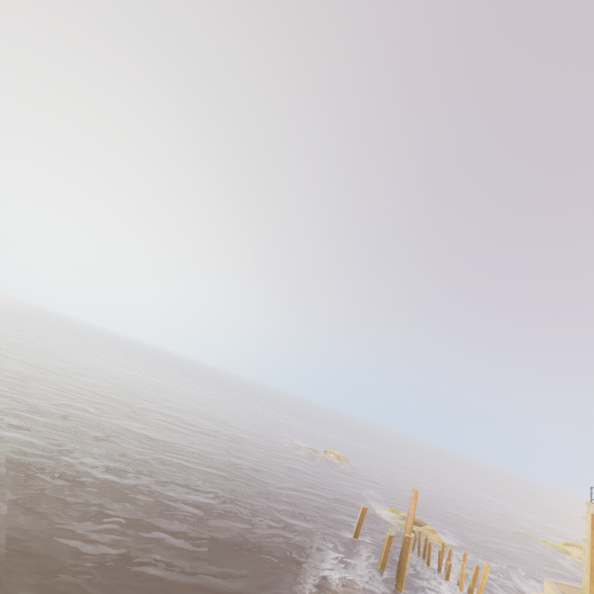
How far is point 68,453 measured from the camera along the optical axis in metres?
22.0

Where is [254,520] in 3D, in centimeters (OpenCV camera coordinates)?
(-309, 1632, 2172)

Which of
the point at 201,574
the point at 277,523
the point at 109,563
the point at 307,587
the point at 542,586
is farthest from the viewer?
the point at 542,586

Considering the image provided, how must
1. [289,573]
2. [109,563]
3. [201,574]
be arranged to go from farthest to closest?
[289,573] > [201,574] > [109,563]

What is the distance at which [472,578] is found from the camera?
64.8 ft

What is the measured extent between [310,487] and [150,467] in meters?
18.5

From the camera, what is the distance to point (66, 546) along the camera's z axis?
13.2 metres

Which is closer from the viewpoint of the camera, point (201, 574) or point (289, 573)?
point (201, 574)

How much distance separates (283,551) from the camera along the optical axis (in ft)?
61.9

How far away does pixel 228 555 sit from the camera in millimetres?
16562

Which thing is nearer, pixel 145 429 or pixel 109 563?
pixel 109 563

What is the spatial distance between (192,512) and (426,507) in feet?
132

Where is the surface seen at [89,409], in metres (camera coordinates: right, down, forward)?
(-24.07, 13.09, 34.47)

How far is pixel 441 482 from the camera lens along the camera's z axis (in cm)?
7925

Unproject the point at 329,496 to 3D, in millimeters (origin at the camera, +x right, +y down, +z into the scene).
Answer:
(3615, 22476, 33531)

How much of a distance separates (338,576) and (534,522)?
249 feet

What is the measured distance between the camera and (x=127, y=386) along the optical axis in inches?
2290

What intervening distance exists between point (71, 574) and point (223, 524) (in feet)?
31.5

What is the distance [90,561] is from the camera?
12797mm

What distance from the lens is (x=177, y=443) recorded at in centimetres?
3353

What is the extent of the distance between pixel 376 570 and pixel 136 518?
16.4 m

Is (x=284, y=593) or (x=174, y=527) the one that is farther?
(x=174, y=527)

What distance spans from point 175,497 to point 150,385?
55810 millimetres
